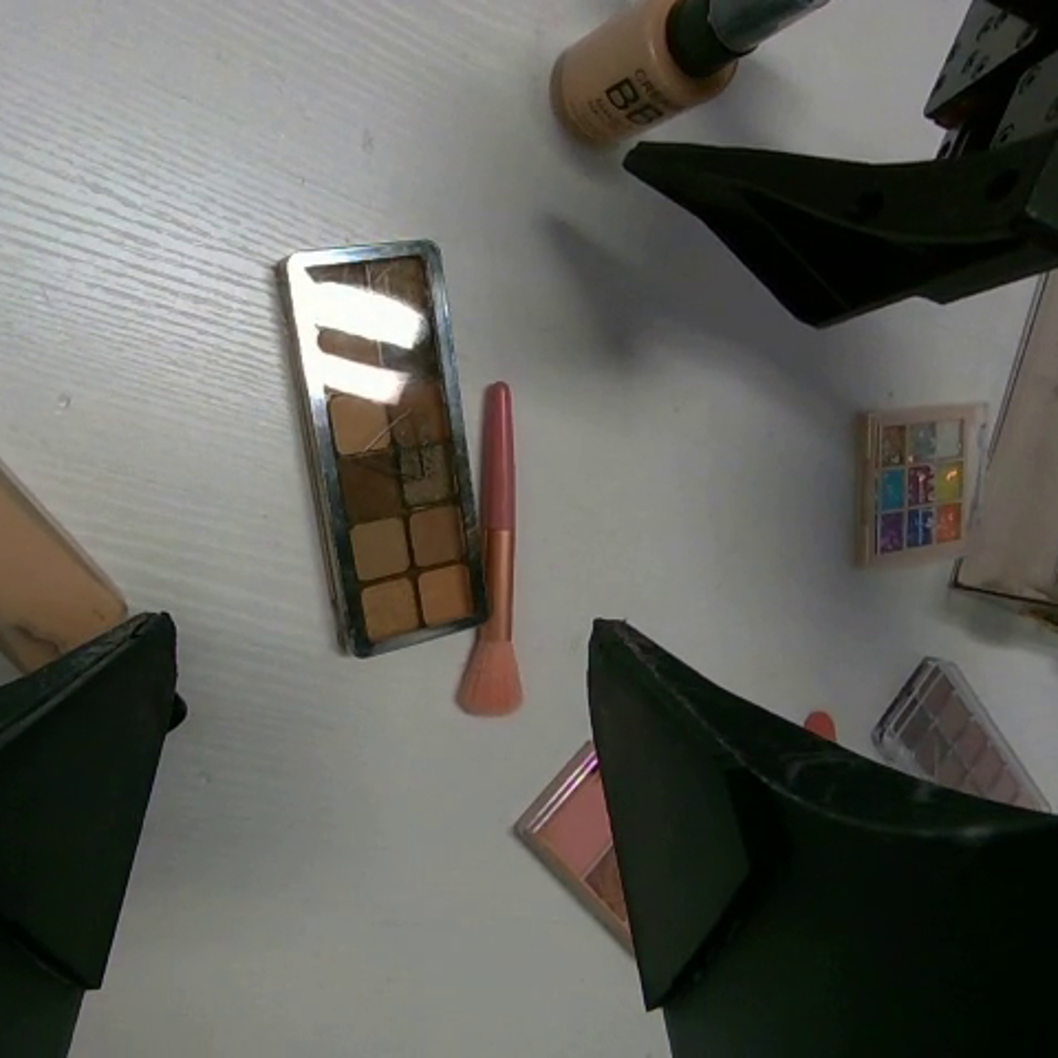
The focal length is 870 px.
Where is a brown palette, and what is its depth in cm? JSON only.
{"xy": [369, 307], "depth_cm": 27.6}
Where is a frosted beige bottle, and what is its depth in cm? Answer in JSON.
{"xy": [618, 82], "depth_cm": 26.7}
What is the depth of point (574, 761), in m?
0.333
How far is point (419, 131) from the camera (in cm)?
28.1
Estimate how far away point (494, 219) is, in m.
0.295
